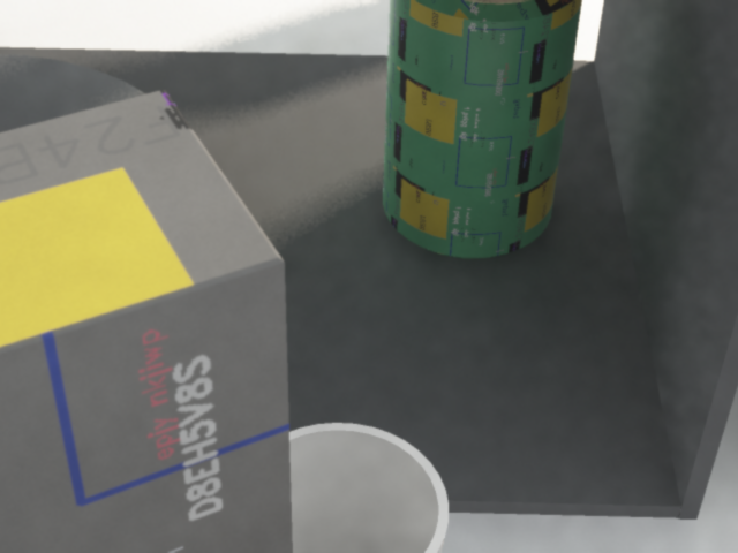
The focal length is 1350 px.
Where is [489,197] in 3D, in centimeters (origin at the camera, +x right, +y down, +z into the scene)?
(5.4, -3.5, 60.4)

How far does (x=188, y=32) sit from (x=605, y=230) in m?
0.285

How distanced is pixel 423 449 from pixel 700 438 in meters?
0.112

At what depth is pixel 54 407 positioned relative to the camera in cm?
23.1

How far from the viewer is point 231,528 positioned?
27.7 cm

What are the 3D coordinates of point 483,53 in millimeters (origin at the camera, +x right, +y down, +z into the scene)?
(47, -91, 552)

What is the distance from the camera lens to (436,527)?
396 mm

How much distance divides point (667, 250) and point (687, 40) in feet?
0.288

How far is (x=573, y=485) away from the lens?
0.538 m

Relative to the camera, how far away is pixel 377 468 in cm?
42.4

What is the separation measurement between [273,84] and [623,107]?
19.2cm

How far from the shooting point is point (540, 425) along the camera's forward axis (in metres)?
0.561

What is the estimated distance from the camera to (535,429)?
1.835 ft

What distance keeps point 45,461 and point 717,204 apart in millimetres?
315

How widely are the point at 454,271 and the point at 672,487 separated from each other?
0.491 ft

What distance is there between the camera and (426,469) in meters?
0.407

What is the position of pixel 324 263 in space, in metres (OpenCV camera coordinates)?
(-0.021, -0.006, 0.632)

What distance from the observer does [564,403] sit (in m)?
0.570
